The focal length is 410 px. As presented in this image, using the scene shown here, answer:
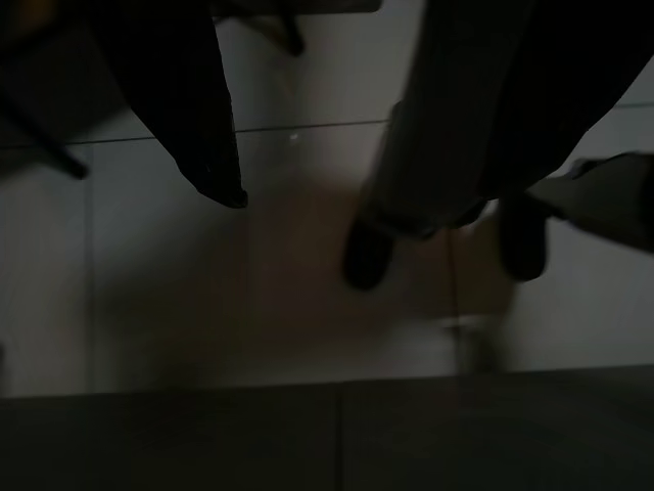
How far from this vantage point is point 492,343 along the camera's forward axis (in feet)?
1.92

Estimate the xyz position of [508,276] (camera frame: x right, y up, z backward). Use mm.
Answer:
(267, -34, -594)

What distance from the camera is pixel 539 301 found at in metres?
0.59

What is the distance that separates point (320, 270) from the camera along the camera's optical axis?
1.974 ft

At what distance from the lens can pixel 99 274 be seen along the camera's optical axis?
24.45 inches

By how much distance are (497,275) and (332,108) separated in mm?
351

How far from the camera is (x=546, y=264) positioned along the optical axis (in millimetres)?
592

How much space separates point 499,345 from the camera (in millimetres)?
585

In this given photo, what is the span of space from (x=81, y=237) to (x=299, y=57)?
0.44 meters

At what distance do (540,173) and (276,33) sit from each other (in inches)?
25.19

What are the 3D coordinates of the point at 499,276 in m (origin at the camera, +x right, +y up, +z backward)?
(0.253, -0.034, -0.594)

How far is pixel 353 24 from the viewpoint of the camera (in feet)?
2.07

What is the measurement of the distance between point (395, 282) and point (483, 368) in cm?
17.5

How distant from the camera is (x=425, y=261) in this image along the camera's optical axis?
0.60m

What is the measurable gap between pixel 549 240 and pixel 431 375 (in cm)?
26.5

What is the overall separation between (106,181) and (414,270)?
0.49 meters

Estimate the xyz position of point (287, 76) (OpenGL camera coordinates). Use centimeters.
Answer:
(-6.1, 27.4, -62.5)

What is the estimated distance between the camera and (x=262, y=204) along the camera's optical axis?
61.4cm
